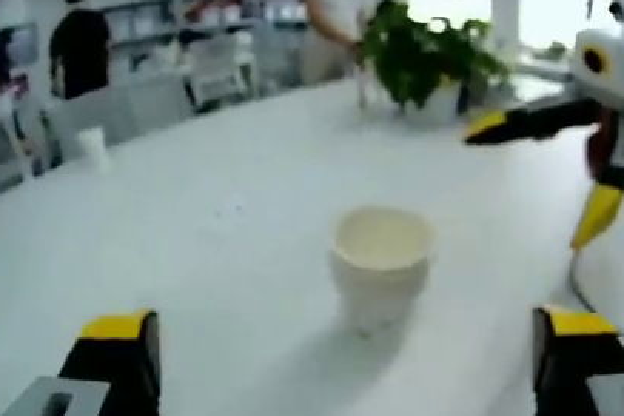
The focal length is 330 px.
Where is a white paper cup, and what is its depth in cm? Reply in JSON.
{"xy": [384, 245], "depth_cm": 24.7}
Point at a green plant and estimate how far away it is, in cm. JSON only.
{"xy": [415, 56], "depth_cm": 71.4}
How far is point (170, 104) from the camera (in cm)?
93.1
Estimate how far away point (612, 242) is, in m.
0.339
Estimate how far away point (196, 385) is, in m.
0.214
